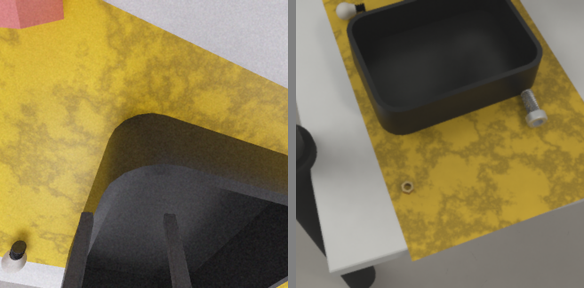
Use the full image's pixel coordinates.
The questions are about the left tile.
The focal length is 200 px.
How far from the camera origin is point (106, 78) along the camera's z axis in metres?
0.150

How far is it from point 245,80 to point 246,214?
0.162m

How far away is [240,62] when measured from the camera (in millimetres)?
153

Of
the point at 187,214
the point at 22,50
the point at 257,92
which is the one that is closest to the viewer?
the point at 22,50

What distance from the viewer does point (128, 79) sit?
0.152m

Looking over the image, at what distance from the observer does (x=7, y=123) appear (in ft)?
0.536

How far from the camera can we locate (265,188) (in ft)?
0.436

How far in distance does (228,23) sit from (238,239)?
9.57 inches

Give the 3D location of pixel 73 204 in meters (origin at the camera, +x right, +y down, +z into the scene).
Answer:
(-0.079, 0.068, 0.224)

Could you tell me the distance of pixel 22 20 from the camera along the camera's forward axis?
74mm

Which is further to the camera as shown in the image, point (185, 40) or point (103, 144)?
point (103, 144)

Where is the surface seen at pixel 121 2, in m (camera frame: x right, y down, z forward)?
(-0.014, -0.087, 0.126)

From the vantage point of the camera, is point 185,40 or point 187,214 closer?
point 185,40

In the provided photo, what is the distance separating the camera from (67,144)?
0.589ft

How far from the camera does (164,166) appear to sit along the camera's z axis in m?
0.116

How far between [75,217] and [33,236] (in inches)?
2.81

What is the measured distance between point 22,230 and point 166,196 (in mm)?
184
